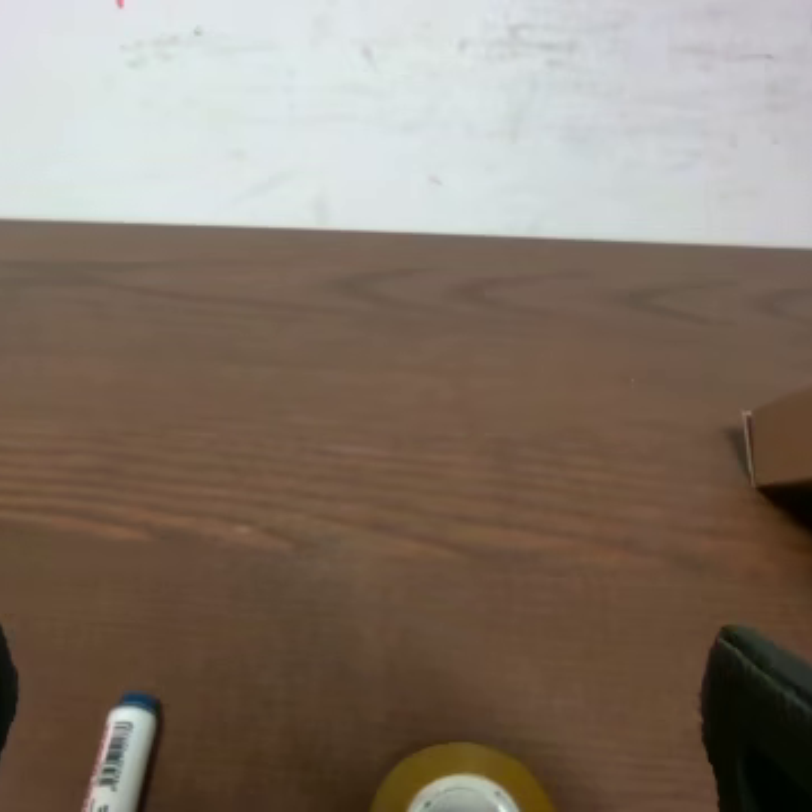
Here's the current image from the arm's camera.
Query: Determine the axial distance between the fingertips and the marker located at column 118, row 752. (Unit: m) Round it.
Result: Counting only the direction the gripper points, the marker located at column 118, row 752 is ahead of the jaw tips by 0.08 m.
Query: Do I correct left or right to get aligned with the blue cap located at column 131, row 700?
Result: With the gripper as reference, the blue cap located at column 131, row 700 sits to the left.
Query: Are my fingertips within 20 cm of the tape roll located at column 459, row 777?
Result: yes
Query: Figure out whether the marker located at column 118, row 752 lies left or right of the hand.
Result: The side of the gripper that the marker located at column 118, row 752 is on is the left.
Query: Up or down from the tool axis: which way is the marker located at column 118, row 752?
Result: To aim directly at the marker located at column 118, row 752, the end effector must shift, in its own frame, down.
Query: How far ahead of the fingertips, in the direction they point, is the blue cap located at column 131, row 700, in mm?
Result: Looking down the gripper's axis, the fingertips are behind the blue cap located at column 131, row 700 by 102 mm.
